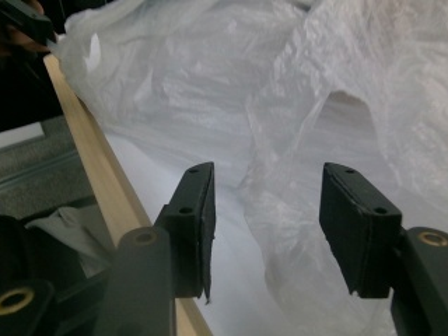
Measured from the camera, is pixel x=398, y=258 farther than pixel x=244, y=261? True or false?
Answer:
False
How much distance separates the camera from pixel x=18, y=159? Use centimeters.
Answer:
145.4
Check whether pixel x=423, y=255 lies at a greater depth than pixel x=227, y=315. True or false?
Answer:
False
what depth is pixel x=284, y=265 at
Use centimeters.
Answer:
17.9
